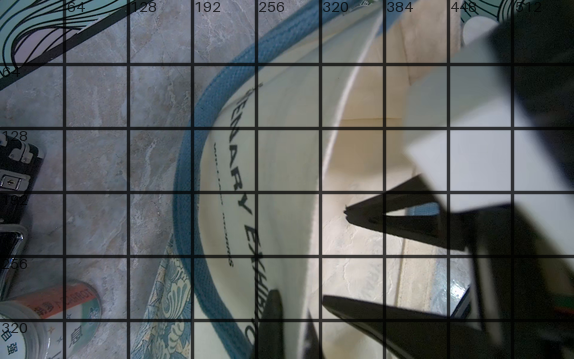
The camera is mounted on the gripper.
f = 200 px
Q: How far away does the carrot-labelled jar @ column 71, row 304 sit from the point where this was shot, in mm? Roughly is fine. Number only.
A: 227
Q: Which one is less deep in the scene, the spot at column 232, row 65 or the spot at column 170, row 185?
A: spot at column 232, row 65
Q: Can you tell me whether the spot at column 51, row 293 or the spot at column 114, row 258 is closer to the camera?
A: spot at column 51, row 293
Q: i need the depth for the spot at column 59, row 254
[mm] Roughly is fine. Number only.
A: 267
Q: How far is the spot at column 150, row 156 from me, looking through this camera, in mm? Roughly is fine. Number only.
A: 303
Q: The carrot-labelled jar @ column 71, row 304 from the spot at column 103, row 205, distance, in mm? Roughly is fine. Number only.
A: 115
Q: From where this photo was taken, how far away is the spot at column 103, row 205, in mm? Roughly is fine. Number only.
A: 284
